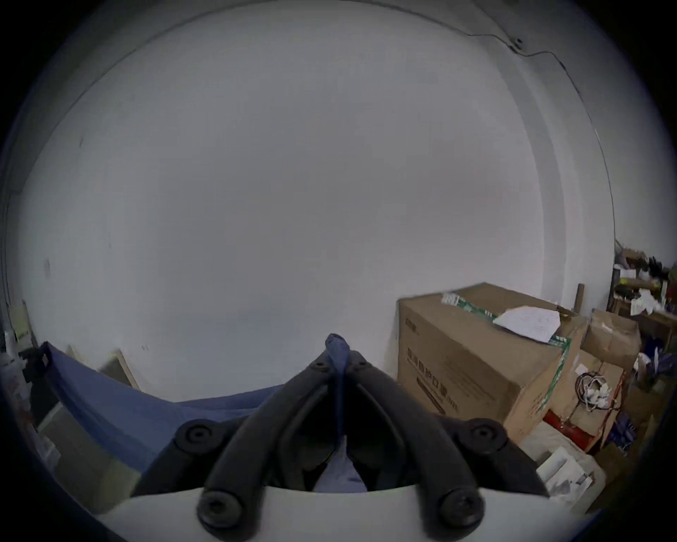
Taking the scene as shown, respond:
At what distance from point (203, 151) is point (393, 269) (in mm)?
907

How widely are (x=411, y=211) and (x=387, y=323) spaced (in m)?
0.48

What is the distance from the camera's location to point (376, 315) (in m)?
0.81

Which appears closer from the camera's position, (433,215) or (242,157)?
(242,157)

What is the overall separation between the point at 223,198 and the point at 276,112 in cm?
40.1

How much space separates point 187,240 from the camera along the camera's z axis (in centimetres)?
62.9

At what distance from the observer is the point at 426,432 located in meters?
0.04

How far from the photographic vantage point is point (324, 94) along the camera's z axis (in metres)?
0.61

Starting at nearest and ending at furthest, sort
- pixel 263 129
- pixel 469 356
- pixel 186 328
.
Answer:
1. pixel 469 356
2. pixel 263 129
3. pixel 186 328

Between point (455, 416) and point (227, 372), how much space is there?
2.967ft

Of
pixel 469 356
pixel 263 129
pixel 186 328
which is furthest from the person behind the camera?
pixel 186 328

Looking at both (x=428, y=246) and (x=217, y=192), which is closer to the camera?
(x=217, y=192)

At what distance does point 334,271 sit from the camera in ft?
2.46

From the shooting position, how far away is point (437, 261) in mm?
791

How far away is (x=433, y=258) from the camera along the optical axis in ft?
2.58

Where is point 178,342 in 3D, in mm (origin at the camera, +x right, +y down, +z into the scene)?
(-719, 321, 678)

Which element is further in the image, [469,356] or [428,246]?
[428,246]

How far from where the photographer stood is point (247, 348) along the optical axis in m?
0.74

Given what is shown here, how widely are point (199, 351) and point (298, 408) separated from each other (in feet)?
3.05

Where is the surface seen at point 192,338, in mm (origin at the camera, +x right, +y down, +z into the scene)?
(-633, 292, 688)

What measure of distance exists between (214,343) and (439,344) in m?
0.85

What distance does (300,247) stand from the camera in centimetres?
71.2

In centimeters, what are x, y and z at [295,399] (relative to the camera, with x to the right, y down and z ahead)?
(-1.6, 4.8, 6.4)
